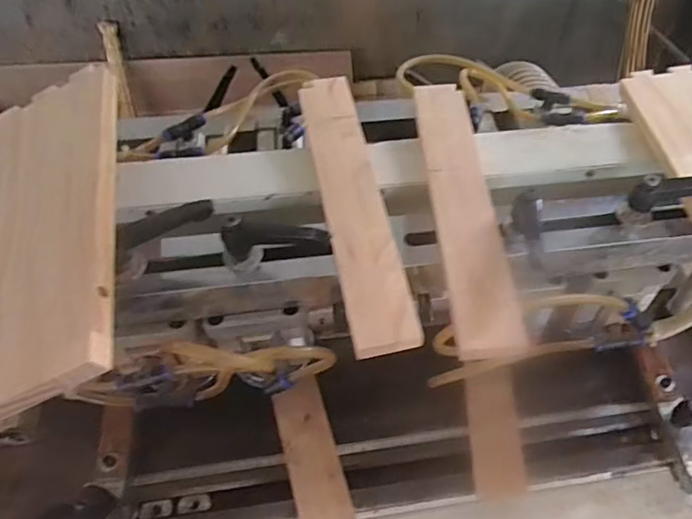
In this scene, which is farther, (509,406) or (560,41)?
(560,41)

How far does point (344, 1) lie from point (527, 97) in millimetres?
1193

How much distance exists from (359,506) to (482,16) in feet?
5.641

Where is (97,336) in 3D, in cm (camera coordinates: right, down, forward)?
(-14.0, 4.6, 32.9)

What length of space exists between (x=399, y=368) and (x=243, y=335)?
18.2cm

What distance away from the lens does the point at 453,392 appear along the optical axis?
551 mm

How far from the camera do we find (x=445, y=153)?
1.536 feet

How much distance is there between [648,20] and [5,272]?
1714mm

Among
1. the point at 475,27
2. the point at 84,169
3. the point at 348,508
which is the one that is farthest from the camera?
the point at 475,27

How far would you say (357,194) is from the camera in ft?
1.453

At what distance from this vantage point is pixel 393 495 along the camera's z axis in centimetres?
48.7

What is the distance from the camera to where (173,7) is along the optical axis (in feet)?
5.395

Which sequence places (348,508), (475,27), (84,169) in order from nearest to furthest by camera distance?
1. (84,169)
2. (348,508)
3. (475,27)

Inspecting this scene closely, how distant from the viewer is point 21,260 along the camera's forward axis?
1.269 feet

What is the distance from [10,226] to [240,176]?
0.594 ft

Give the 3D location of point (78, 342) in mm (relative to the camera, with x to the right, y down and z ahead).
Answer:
(-149, 48, 324)

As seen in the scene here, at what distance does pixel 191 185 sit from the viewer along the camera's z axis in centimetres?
49.0

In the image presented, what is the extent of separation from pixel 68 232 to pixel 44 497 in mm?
273

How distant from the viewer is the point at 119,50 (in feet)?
5.468

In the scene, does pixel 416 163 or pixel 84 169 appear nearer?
pixel 84 169

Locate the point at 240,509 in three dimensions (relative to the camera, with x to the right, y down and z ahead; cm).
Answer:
(-9.3, 23.2, 50.0)

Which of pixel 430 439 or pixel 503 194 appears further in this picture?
pixel 430 439

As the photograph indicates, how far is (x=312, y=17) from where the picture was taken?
1672mm
